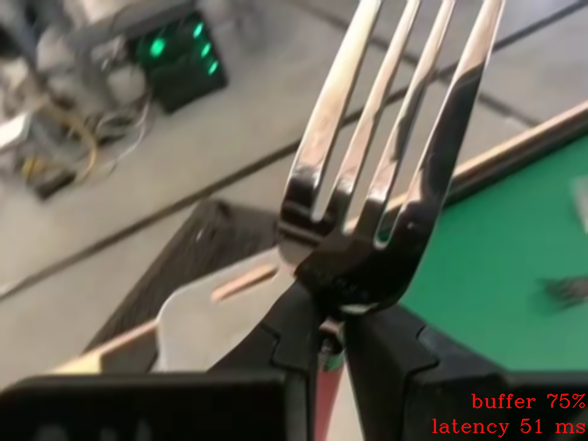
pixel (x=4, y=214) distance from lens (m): 2.2
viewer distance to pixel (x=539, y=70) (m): 1.9
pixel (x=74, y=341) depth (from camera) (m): 1.5
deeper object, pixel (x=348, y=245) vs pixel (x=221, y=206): pixel (x=221, y=206)
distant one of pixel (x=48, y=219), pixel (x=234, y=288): pixel (x=48, y=219)
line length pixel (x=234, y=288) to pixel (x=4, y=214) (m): 2.5
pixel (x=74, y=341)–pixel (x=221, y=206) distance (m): 1.1
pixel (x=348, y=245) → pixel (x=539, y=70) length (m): 2.3
